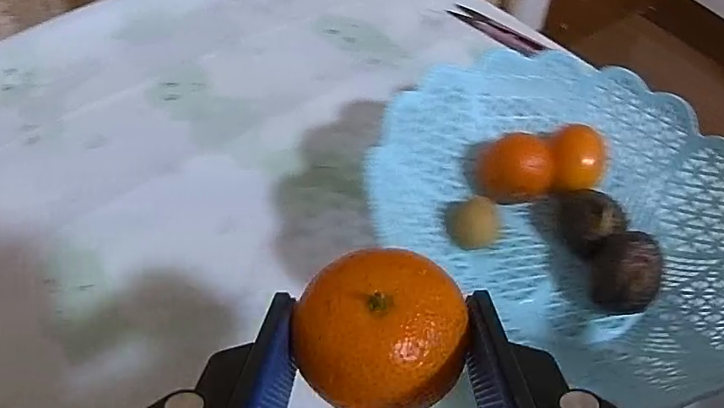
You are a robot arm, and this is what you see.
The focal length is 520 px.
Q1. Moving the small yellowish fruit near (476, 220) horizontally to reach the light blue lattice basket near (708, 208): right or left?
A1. Right.

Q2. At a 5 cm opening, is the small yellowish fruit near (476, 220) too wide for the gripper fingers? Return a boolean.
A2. False

